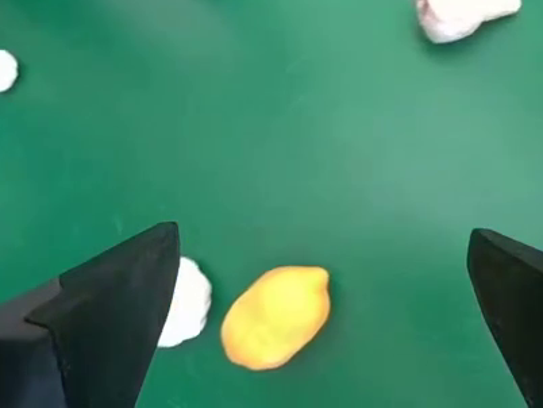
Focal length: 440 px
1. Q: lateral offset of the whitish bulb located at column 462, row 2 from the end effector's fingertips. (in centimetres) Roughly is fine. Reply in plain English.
My estimate is 9 centimetres to the right.
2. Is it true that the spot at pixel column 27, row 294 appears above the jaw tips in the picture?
No.
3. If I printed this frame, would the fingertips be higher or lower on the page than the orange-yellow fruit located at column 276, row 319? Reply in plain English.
In the frame, the fingertips appear higher than the orange-yellow fruit located at column 276, row 319.
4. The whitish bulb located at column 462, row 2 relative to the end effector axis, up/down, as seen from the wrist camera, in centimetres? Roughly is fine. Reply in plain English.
Move 6 centimetres up.
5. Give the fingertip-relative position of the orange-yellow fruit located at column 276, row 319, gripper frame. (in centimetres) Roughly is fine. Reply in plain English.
It's 2 centimetres to the left, 12 centimetres down and 11 centimetres forward.
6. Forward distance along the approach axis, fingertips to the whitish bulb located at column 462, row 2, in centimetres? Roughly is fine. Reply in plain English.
I'd say 18 centimetres.
